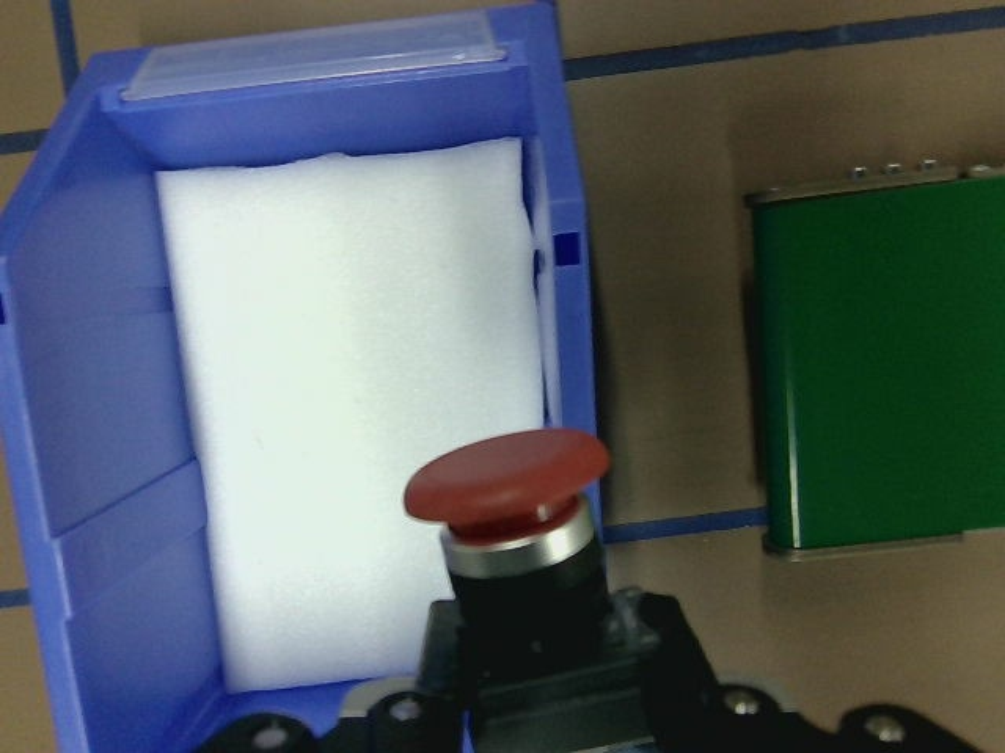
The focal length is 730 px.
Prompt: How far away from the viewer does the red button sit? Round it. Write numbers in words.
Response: twelve centimetres

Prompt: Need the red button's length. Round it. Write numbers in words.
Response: four centimetres

